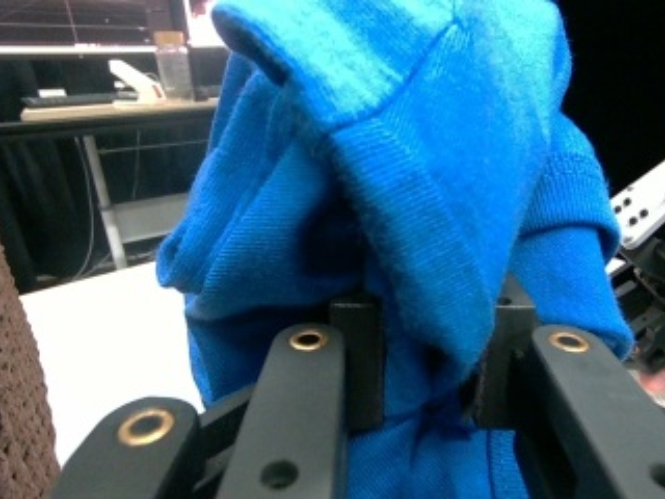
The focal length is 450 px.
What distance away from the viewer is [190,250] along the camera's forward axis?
8.5cm

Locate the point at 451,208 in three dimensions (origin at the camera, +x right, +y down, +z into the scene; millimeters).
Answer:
(18, -6, 67)

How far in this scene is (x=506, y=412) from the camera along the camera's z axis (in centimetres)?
7.7

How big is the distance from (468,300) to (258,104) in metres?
0.049

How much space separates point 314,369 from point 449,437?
0.037 metres

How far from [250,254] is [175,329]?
364mm

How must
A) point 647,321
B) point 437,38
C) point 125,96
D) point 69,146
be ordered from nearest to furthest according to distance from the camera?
point 437,38 < point 647,321 < point 125,96 < point 69,146

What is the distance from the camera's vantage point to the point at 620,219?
0.255 metres

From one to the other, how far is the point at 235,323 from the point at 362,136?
0.045 metres

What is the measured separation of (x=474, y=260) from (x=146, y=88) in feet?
4.353

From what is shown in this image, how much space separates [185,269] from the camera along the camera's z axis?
0.282 feet

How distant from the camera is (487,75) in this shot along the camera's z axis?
0.224 feet

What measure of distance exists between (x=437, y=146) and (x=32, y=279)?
1.682 meters

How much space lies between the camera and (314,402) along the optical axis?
61 millimetres

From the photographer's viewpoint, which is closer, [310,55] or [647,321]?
[310,55]

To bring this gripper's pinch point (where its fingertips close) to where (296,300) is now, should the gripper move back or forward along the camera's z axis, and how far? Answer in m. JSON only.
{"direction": "back", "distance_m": 0.028}

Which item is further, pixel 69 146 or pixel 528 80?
pixel 69 146

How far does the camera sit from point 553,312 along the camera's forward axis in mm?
86

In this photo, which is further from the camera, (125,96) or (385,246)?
(125,96)

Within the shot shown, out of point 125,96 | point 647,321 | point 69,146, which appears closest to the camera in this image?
point 647,321

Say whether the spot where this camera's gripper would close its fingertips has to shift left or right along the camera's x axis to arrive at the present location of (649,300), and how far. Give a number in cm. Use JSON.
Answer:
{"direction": "right", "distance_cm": 18.4}

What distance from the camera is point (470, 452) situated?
0.282 feet

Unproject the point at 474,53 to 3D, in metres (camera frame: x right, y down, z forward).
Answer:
(0.022, -0.030, 0.067)

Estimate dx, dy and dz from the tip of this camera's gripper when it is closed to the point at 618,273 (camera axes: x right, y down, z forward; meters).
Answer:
(0.177, 0.009, 0.181)

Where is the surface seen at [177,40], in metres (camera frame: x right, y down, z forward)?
(-0.407, -0.552, 1.222)

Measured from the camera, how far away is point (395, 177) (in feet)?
0.211

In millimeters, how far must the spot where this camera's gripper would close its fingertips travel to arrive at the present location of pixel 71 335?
397
